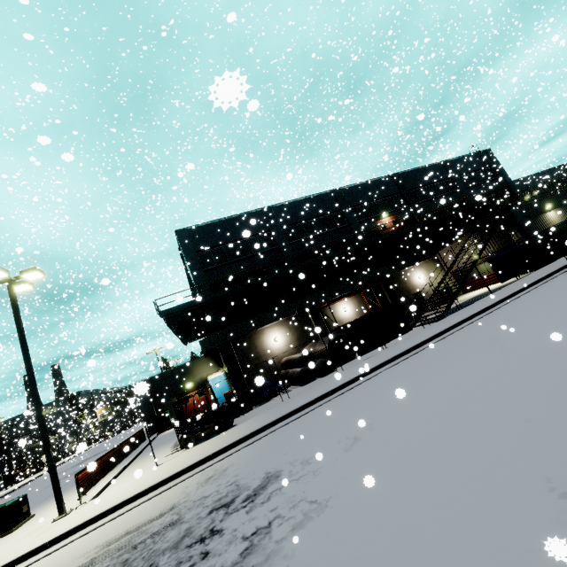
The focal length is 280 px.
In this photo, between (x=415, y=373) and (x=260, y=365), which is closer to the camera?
(x=415, y=373)

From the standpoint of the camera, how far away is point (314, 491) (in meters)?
5.21

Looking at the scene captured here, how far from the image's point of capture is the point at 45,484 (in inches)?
1086

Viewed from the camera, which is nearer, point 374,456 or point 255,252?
point 374,456

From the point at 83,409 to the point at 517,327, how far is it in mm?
93485

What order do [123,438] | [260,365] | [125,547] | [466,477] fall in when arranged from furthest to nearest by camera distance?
[123,438], [260,365], [125,547], [466,477]

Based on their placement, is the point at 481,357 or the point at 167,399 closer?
the point at 481,357

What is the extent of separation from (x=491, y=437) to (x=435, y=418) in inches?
59.3

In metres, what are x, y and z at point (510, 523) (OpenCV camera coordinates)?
(2.37, 2.49, 2.95)

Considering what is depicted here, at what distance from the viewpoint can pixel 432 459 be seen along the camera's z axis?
4.60 meters

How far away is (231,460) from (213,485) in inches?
58.1

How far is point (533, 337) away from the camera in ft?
26.7

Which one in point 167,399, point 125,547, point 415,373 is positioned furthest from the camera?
point 167,399

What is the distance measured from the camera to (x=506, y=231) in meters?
23.4

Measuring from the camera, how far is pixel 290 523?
181 inches

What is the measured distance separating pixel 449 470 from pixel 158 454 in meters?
16.1

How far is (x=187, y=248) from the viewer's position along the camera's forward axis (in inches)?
938

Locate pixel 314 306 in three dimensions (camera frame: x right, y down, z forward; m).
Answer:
(2.57, 1.90, 23.80)

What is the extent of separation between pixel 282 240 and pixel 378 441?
21.5 meters

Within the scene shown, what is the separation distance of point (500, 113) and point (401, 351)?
940 cm

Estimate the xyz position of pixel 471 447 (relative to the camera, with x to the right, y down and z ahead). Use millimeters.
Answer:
(2957, 2581, 4453)

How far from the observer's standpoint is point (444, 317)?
722 inches

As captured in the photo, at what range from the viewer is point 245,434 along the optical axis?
413 inches
